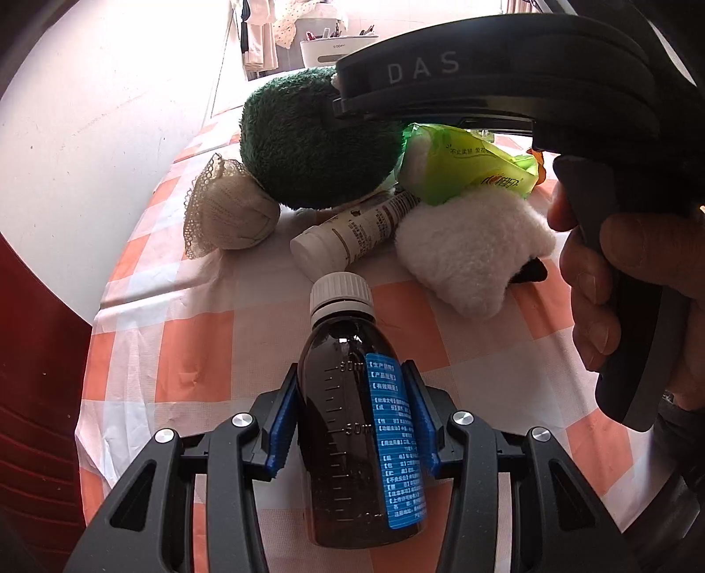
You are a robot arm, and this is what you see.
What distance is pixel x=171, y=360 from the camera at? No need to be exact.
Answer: 135 millimeters
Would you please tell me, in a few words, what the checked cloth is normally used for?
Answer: Covering and protecting a table
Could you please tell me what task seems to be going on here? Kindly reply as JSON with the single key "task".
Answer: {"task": "using a hand-held gripper to grasp a bottle on a table"}
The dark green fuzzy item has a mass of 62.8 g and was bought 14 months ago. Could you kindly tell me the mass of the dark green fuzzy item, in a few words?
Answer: 62.8 g
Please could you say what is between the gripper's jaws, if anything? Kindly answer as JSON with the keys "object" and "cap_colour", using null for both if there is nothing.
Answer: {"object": "dark brown bottle with a blue label", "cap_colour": "white"}
